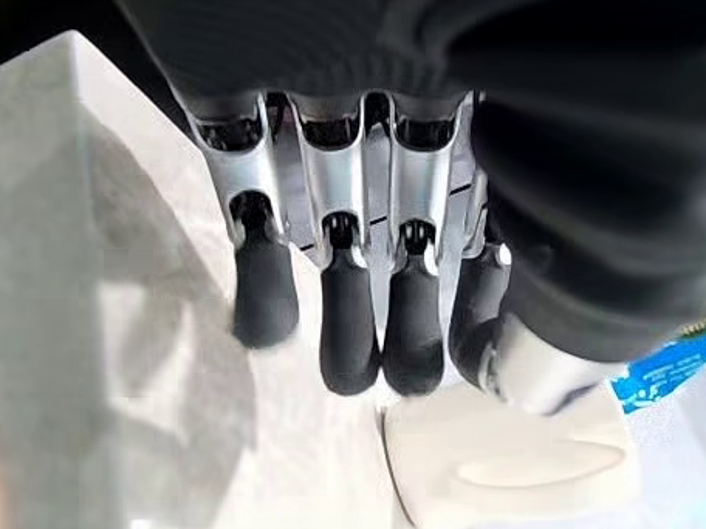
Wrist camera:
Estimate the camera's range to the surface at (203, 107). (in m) 0.102
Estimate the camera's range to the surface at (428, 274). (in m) 0.134
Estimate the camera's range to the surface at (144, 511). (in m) 0.090
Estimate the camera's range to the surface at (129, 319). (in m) 0.104
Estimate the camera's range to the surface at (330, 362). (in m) 0.127
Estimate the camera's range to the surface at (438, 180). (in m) 0.126
